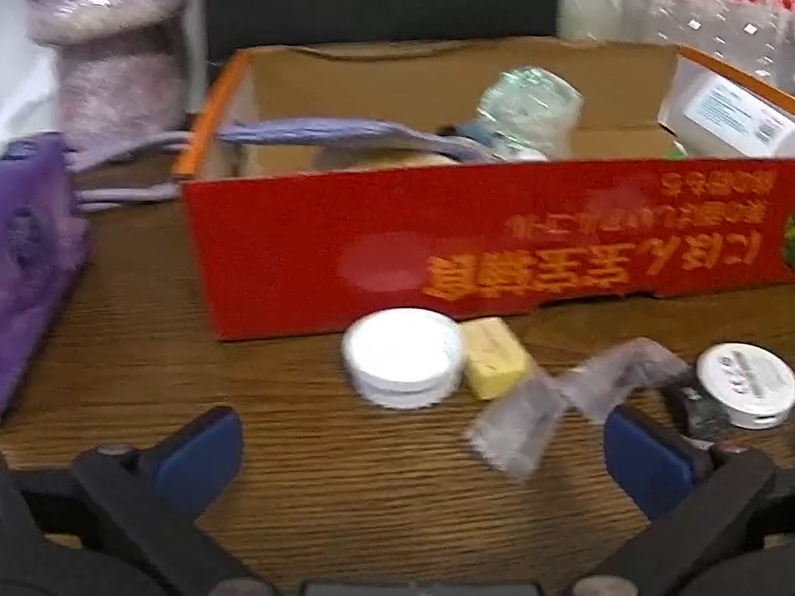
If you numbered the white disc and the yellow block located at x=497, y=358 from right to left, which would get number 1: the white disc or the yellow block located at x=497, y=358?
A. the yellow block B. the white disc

B

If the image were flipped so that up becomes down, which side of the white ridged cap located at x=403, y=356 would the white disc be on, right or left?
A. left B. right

B

